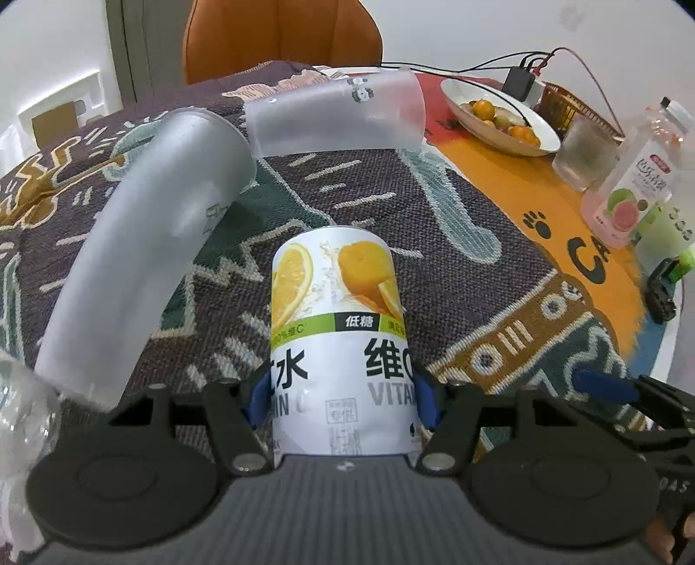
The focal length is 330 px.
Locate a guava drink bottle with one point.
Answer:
(629, 191)

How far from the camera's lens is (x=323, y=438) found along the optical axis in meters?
0.099

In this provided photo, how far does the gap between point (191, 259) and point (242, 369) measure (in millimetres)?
74

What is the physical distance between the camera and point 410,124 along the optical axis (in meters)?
0.257

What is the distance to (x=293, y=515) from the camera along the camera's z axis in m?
0.045

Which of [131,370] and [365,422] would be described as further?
[131,370]

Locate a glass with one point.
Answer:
(586, 152)

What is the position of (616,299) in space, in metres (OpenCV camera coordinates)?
(0.306, 0.010, 0.267)

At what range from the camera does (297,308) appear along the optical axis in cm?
12.5

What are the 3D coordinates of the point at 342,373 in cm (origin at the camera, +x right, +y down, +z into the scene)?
(0.0, 2.8, 10.8)

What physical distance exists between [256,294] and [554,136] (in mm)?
481

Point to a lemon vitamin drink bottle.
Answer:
[336, 313]

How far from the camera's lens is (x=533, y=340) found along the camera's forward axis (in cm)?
20.9

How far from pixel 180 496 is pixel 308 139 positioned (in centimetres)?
27.6

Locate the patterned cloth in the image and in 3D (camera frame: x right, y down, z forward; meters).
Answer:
[434,270], at (0.066, -0.015, 0.231)

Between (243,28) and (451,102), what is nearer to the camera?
(451,102)

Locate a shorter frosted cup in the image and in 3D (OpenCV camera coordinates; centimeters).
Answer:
[334,113], at (-0.8, -14.7, 24.0)

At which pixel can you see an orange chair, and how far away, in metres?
(282,34), 0.542 metres

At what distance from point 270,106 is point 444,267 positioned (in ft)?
0.631

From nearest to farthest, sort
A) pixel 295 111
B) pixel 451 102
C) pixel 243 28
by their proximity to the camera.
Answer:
pixel 295 111 → pixel 451 102 → pixel 243 28

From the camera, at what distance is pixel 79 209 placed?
0.212m

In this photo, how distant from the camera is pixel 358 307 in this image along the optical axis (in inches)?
4.77

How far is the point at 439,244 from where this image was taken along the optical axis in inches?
9.65
